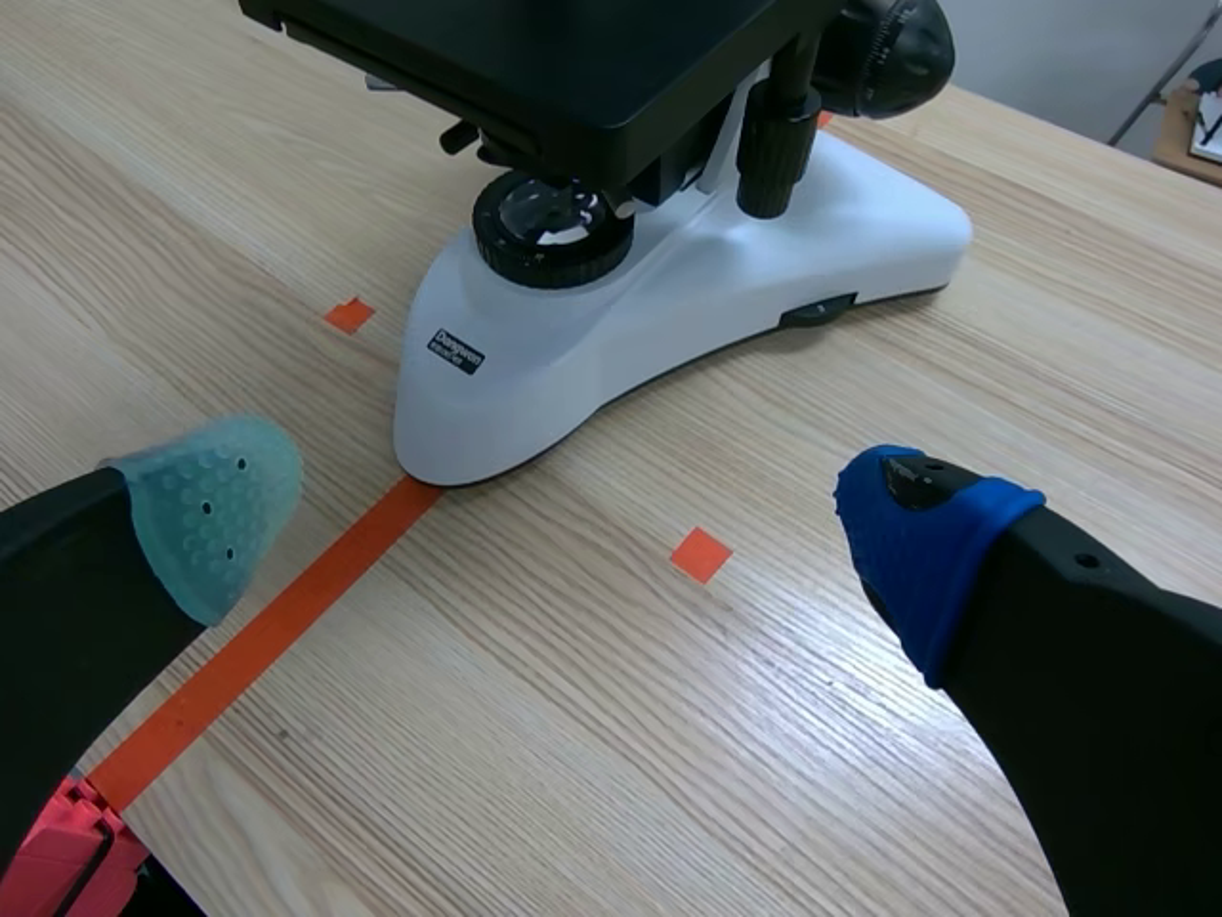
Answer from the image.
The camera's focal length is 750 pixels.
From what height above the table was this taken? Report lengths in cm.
28.7
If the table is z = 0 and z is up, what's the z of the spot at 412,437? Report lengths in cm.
3.0
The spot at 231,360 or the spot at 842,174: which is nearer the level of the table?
spot at 231,360
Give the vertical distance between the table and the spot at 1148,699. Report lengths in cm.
22.0
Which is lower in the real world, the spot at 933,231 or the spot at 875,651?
spot at 875,651
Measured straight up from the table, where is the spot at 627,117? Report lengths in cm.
18.6
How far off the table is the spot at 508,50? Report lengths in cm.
18.7
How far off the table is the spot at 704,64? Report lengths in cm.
18.6
